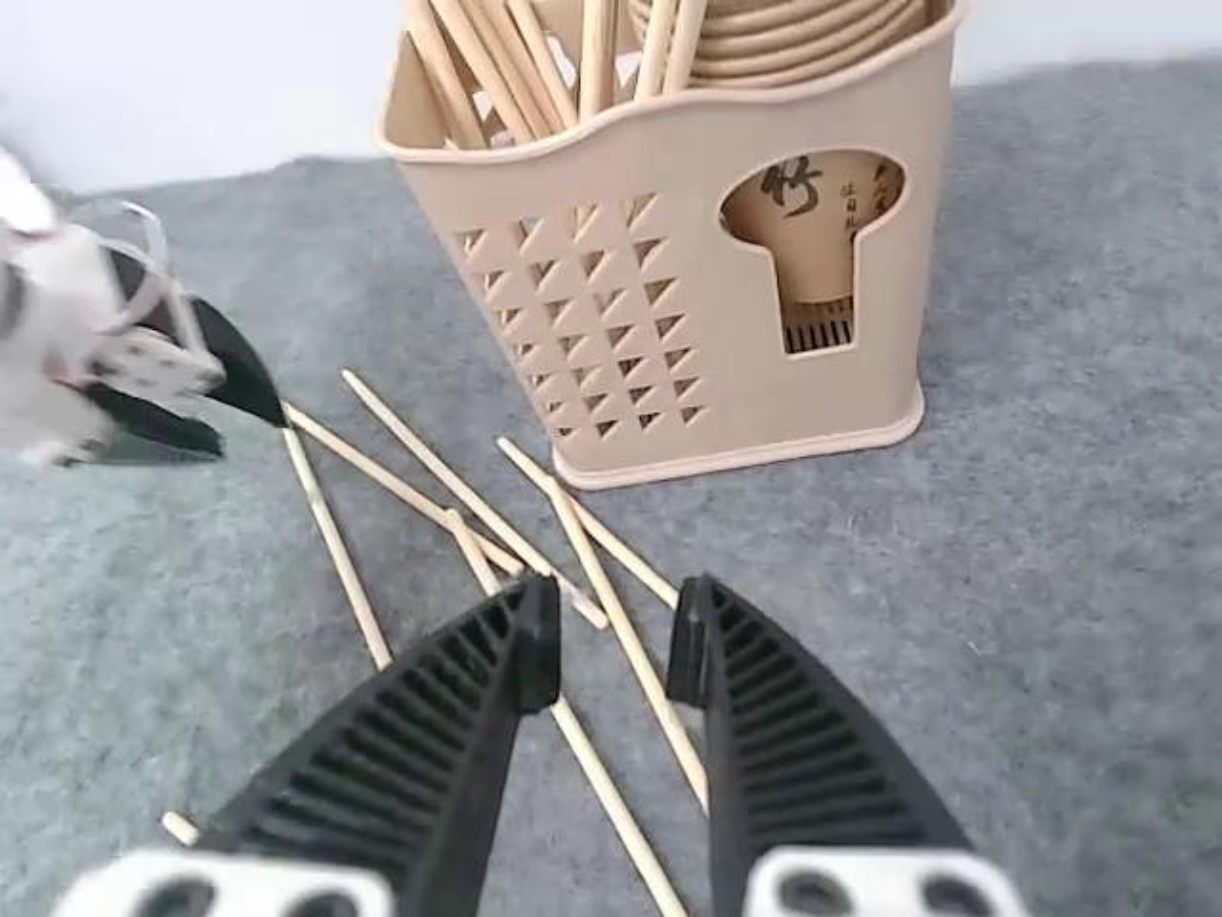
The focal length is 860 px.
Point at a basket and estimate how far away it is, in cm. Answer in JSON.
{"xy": [631, 323], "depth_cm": 26.4}
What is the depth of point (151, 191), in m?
0.55
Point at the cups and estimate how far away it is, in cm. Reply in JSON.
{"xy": [823, 33], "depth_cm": 19.3}
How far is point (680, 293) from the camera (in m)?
0.25
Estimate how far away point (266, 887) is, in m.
0.07
